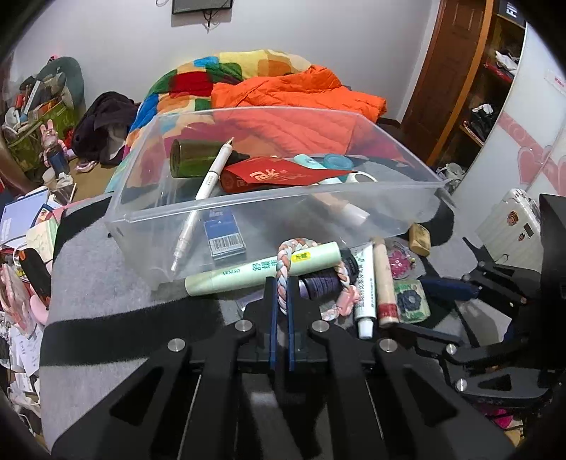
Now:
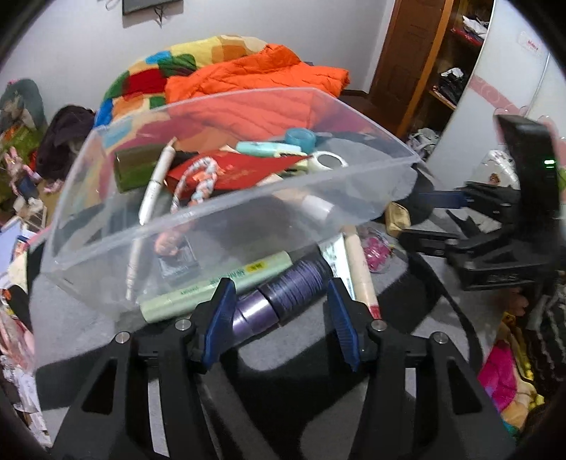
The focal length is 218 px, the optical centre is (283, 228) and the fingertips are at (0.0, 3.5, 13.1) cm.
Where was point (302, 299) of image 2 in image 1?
[333, 289]
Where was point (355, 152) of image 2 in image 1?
[387, 176]
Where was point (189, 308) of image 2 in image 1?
[230, 287]
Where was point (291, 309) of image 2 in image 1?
[322, 295]
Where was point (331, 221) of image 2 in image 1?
[364, 229]
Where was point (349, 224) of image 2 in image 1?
[378, 236]
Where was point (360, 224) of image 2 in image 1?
[387, 237]
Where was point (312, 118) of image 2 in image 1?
[350, 141]
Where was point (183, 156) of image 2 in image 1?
[236, 156]
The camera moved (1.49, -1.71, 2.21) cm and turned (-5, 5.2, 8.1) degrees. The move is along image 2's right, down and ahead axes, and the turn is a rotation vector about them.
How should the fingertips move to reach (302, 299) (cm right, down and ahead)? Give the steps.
Match in image 1: (333, 289)
Lens distortion: small
With the camera's turn undone = (333, 289) rotated by (5, -5.2, -8.1) degrees = (318, 262)
Parallax in y = 262 − 299 = -37 px
Pixels from centre = 262 − 228 = 34 px
Depth = (focal length × move down − pixels from centre × move ahead) / parallax = (218 × (-1.71) − 34 × 2.21) / (-37) = (-372.78 − 75.14) / (-37) = -447.92 / (-37) = 12.1 cm
Right of the camera ≈ 1.1 cm
Down from the camera ≈ 4.1 cm
Offset = (right, down, depth) − fingertips = (1.1, 4.1, 12.1) − (0.0, 3.5, 13.1) = (1.1, 0.6, -1.0) cm
Would closing now pinch that exact spot? yes
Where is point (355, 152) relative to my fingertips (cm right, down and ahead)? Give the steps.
Match in image 1: (387, 176)
Lens distortion: too large to triangulate
Depth ≈ 20.7 cm
Right of the camera ≈ 7.5 cm
Down from the camera ≈ -7.9 cm
Offset = (right, down, depth) − fingertips = (7.5, -7.9, 20.7) − (0.0, 3.5, 13.1) = (7.5, -11.4, 7.6) cm
Would closing now pinch that exact spot? no
